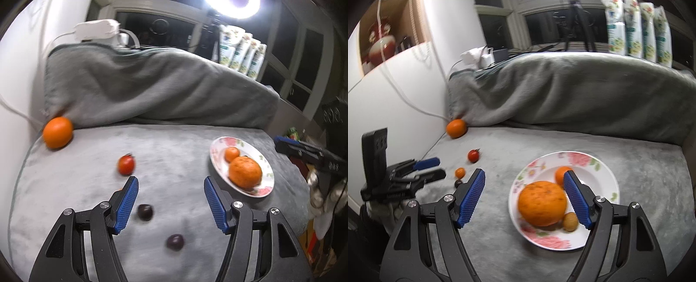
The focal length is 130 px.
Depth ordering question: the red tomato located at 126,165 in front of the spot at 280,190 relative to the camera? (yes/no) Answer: Yes.
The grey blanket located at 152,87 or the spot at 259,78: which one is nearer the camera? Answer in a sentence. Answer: I'd say the grey blanket located at 152,87.
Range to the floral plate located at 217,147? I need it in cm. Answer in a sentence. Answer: I'd say 29.7 centimetres.
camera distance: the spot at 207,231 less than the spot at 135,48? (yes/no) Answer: Yes.
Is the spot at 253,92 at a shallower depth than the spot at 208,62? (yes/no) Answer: No.
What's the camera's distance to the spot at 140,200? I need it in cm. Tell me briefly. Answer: Somewhere near 19.0 centimetres.
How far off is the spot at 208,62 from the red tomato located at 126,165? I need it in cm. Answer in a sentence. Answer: They're about 31.5 centimetres apart.
